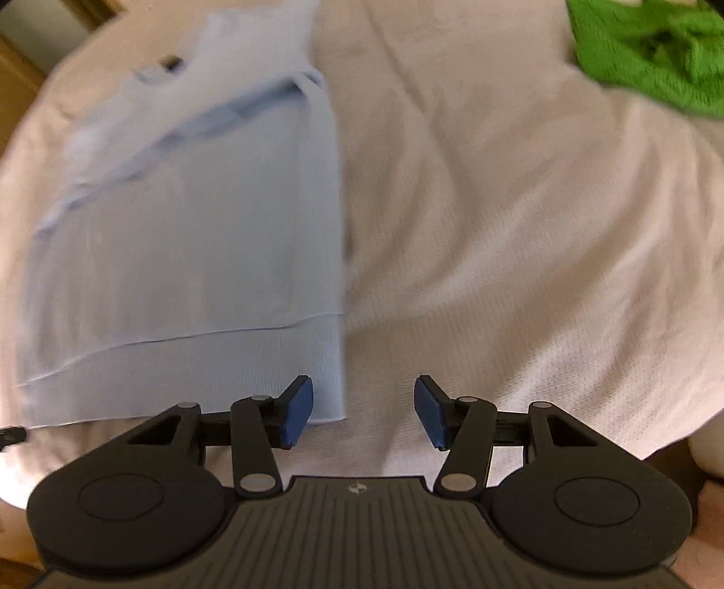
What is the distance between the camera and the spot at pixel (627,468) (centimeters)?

5.0

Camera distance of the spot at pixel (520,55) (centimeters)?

23.9

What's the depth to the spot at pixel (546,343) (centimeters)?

17.7

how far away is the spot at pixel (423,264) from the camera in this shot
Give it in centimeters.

20.5

